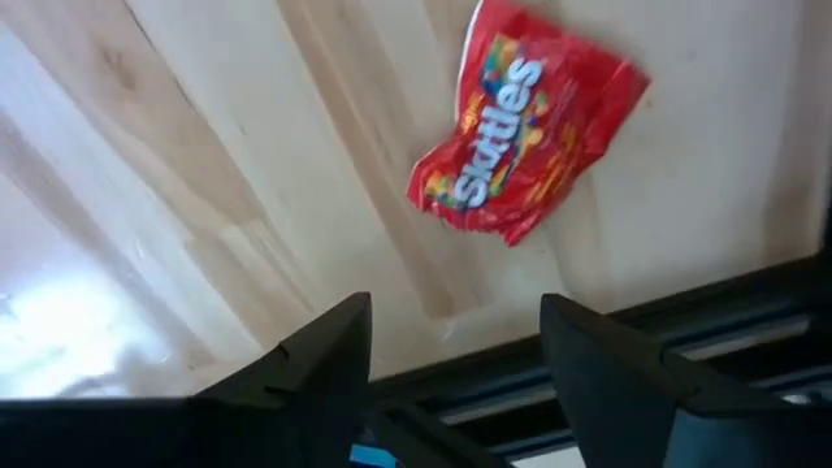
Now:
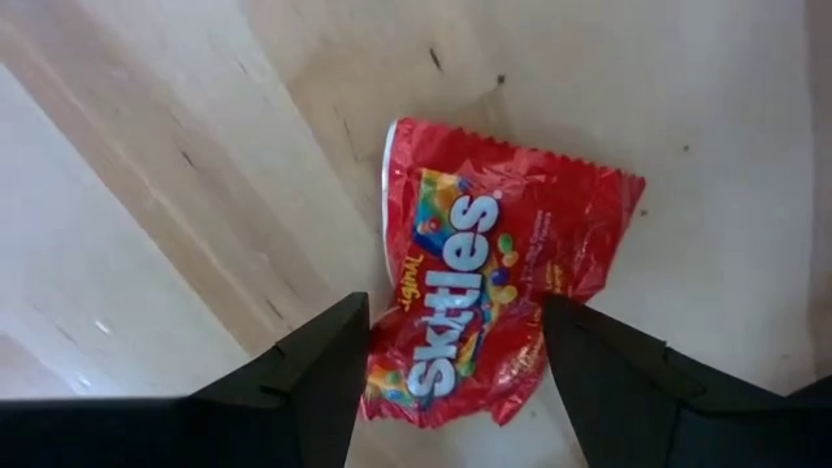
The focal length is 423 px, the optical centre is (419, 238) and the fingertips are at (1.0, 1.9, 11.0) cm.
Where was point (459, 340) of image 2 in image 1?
[495, 168]
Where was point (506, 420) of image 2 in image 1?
[514, 243]
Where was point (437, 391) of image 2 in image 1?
[471, 203]
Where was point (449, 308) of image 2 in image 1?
[493, 137]
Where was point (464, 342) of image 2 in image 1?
[498, 171]
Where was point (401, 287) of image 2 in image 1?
[465, 115]
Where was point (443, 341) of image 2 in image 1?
[484, 166]
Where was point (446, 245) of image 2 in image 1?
[501, 90]
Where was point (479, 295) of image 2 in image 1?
[515, 132]
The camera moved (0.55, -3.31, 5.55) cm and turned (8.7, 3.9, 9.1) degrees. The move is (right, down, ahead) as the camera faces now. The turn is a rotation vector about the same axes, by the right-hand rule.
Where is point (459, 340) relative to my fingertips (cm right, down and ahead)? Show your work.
Match in image 1: (495, 168)
Lens distortion: small
Corrected for the turn = (495, 168) rotated by (-8.7, -3.9, -9.1) degrees = (458, 224)
Disparity in y = 224 - 340 = -116 px
Pixels from centre = 224 - 238 = -14 px
Depth = (focal length · move down - pixels from centre · move ahead) / disparity = (423 · (-3.31) - (-14) · 5.55) / (-116) = (-1400.13 - (-77.7)) / (-116) = -1322.43 / (-116) = 11.4 cm
Right of the camera = (x - centre x) · depth / focal length = (459 - 419) · 11.4 / 423 = 1.1 cm
Down from the camera = (y - centre y) · depth / focal length = (340 - 238) · 11.4 / 423 = 2.7 cm
From the fingertips = (right, down, depth) - fingertips = (1.1, 2.7, 11.4) - (1.0, 1.9, 11.0) = (0.1, 0.8, 0.4) cm
Between the fingers? yes
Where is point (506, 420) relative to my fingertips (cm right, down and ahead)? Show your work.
Match in image 1: (514, 243)
Lens distortion: small
Corrected for the turn = (514, 243) rotated by (-8.7, -3.9, -9.1) degrees = (490, 294)
Disparity in y = 294 - 420 = -126 px
Pixels from centre = 294 - 238 = 56 px
Depth = (focal length · move down - pixels from centre · move ahead) / disparity = (423 · (-3.31) - 56 · 5.55) / (-126) = (-1400.13 - 310.8) / (-126) = -1710.93 / (-126) = 13.6 cm
Right of the camera = (x - centre x) · depth / focal length = (506 - 419) · 13.6 / 423 = 2.8 cm
Down from the camera = (y - centre y) · depth / focal length = (420 - 238) · 13.6 / 423 = 5.9 cm
From the fingertips = (right, down, depth) - fingertips = (2.8, 5.9, 13.6) - (1.0, 1.9, 11.0) = (1.8, 4.0, 2.6) cm
Between the fingers? no
